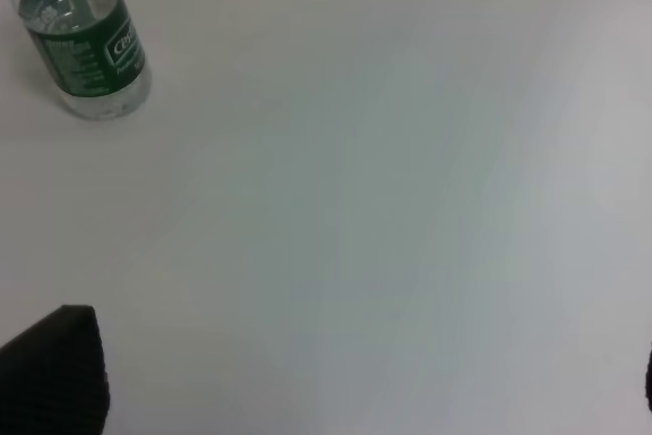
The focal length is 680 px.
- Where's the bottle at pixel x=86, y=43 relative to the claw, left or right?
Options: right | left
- left
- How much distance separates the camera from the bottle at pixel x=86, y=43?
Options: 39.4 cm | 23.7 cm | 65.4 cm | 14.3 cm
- 39.4 cm
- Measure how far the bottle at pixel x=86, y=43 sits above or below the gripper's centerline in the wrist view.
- 0.3 cm up
